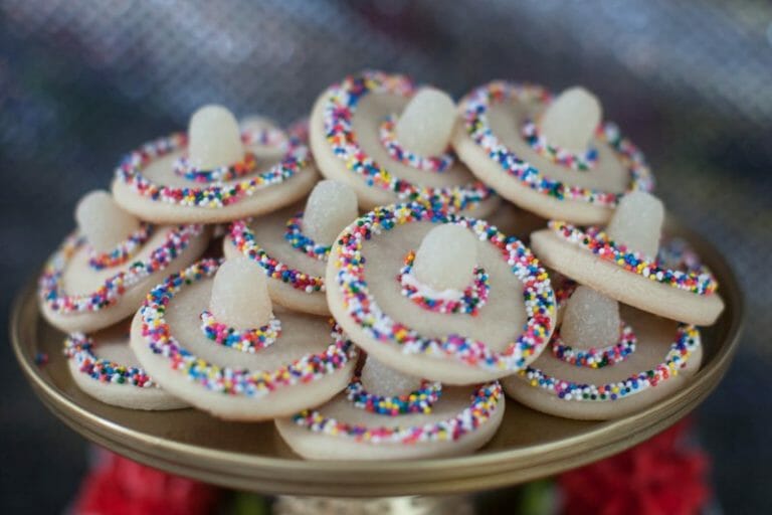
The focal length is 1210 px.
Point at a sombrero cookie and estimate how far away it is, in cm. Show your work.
Pixel: (438, 294)
Edges: (330, 258), (551, 332)
Span in the image = √((551 - 330)² + (332 - 258)²) = 233 px
Actual span ≈ 7.2 cm
Depth = focal length × actual span / span in the image = 1210 × 7.2 / 233 = 37.4 cm
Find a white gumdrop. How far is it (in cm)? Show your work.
Pixel: (240, 295)
Edges: (230, 260), (249, 328)
Span in the image = √((249 - 230)² + (328 - 260)²) = 71 px
Actual span ≈ 2.2 cm
Depth = focal length × actual span / span in the image = 1210 × 2.2 / 71 = 37.5 cm
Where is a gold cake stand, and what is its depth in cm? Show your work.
Pixel: (358, 479)
Edges: (66, 423), (720, 378)
Span in the image = √((720 - 66)² + (423 - 378)²) = 656 px
Actual span ≈ 19.8 cm
Depth = focal length × actual span / span in the image = 1210 × 19.8 / 656 = 36.5 cm
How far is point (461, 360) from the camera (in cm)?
35.5
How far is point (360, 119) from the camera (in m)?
0.452
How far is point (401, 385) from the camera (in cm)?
37.8
